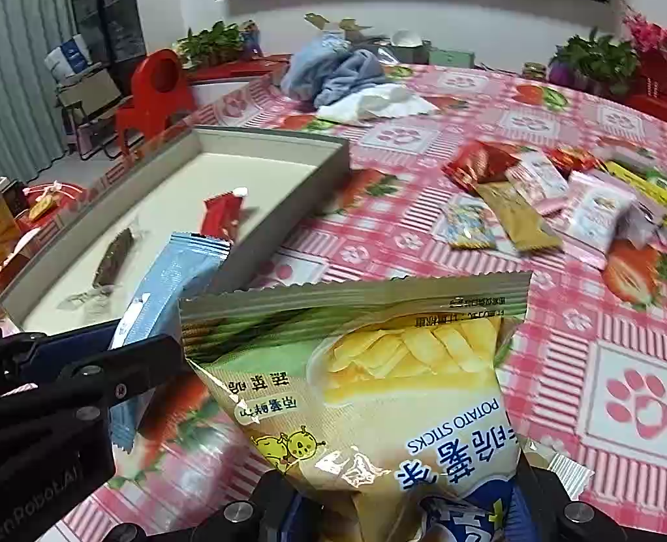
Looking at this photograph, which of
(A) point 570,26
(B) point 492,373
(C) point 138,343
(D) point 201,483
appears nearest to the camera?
(B) point 492,373

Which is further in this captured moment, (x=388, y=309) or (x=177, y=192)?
(x=177, y=192)

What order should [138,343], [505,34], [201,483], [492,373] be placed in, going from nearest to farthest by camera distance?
1. [492,373]
2. [138,343]
3. [201,483]
4. [505,34]

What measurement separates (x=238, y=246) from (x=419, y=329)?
18.1cm

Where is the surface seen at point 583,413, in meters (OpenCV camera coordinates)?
(0.130, 0.073, 0.172)

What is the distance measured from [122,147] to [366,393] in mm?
2398

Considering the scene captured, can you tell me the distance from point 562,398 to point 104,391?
20.9cm

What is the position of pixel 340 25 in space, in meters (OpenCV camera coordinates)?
(-0.024, -1.142, 1.626)

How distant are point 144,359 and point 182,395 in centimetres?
9.9

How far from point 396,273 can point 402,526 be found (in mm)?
203

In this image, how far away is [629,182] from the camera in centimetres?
31.8

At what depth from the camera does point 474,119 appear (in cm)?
45.5

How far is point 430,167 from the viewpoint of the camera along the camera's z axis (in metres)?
0.37

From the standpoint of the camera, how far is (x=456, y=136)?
0.41 m

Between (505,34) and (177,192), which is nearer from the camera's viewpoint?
(177,192)

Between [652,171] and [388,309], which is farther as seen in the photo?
[652,171]

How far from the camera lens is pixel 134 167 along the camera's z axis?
383 mm

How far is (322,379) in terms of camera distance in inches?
3.65

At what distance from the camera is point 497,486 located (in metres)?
0.08

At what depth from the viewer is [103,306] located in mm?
280

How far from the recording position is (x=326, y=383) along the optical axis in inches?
3.61

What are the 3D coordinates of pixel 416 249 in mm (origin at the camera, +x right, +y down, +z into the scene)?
(58, -16, 282)

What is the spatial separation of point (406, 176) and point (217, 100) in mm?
293
